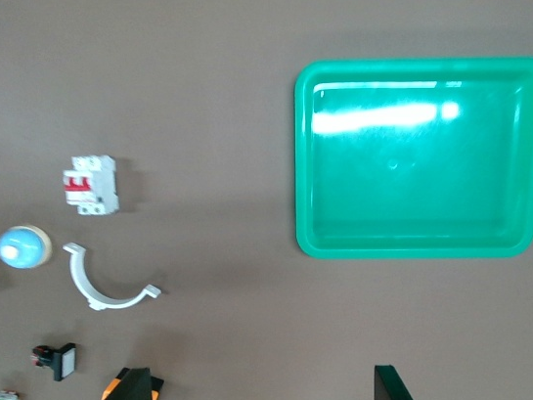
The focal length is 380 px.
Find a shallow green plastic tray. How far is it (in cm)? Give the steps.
Position in the image: (421, 151)
Endpoints: (424, 59), (424, 256)
Size in pixels = 256 - 59 = 197 px
Real size ≈ 26.3 cm
Depth = focal length * real size / size in pixels = 380 * 26.3 / 197 = 50.7 cm
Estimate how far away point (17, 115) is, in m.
0.530
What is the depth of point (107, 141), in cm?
53.6
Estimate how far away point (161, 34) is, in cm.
50.4
